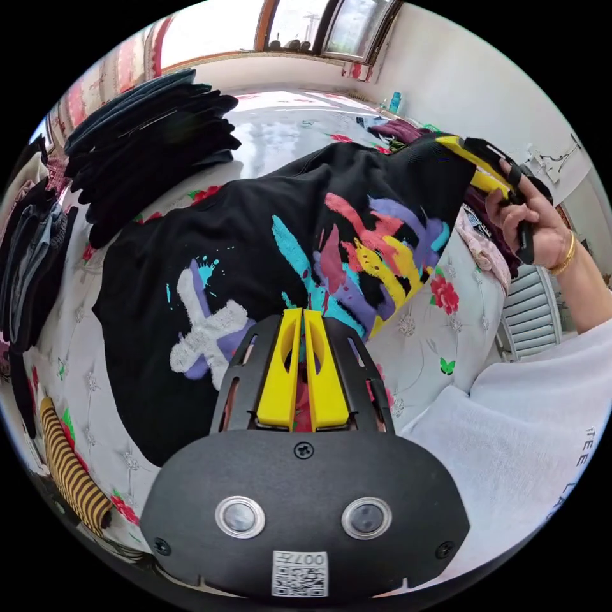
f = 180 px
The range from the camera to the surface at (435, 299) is 9.2 inches.
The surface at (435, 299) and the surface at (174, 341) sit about 13.3 inches from each other.
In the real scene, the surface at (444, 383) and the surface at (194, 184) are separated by 21.4 inches, point to point.
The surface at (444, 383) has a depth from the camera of 8.1 inches.
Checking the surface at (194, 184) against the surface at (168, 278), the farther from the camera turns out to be the surface at (194, 184).
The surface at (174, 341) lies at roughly 5.6 inches from the camera.
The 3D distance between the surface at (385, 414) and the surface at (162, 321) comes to 7.7 inches.
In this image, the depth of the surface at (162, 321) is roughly 5.6 inches.
